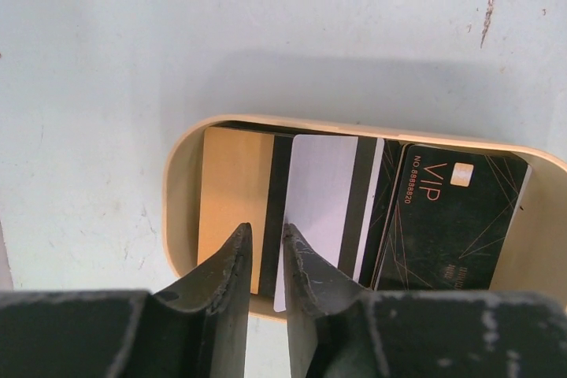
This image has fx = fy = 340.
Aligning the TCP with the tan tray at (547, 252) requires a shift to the right.
